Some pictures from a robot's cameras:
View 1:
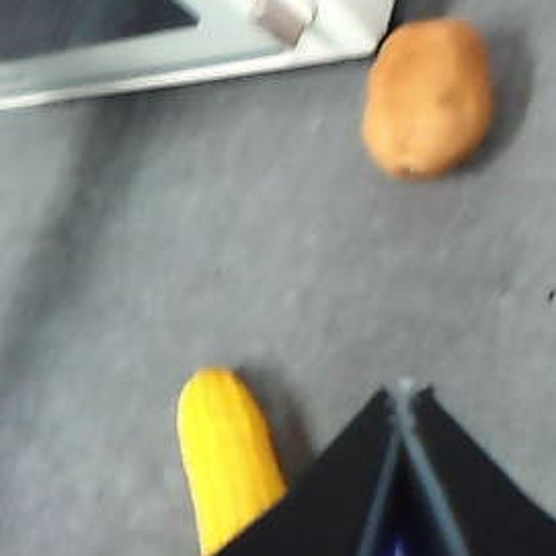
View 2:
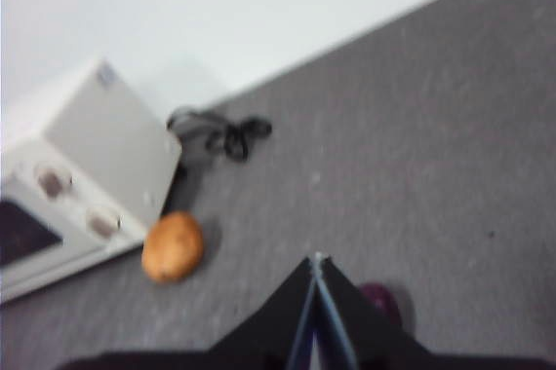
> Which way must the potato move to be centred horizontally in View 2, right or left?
right
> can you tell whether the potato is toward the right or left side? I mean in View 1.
right
